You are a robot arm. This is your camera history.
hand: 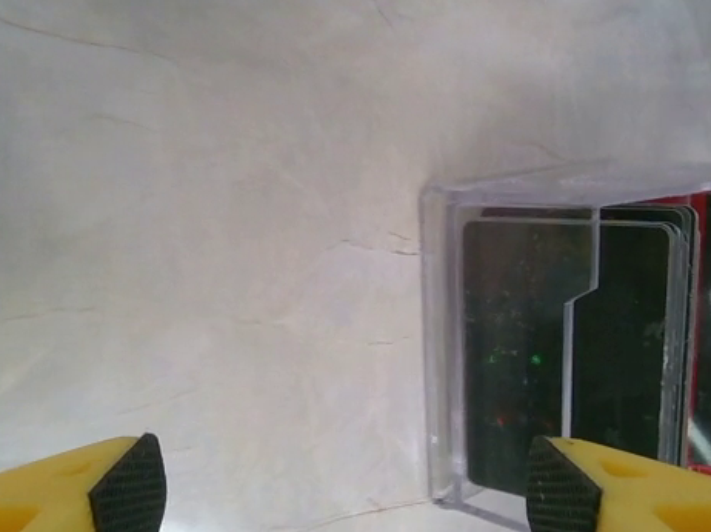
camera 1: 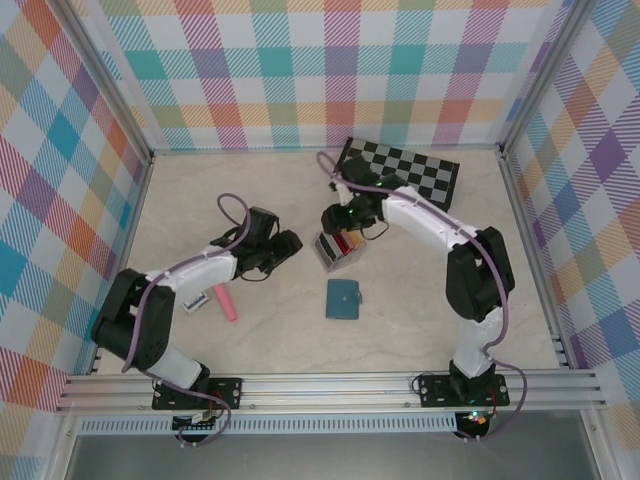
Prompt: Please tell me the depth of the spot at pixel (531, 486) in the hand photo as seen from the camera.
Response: 0.094 meters

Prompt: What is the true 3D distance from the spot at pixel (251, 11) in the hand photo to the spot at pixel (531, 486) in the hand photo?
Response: 0.116 meters

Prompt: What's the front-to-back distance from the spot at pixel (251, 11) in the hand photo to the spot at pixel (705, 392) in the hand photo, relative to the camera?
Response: 0.044 meters

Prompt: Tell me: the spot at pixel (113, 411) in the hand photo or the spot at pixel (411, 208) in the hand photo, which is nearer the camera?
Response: the spot at pixel (113, 411) in the hand photo

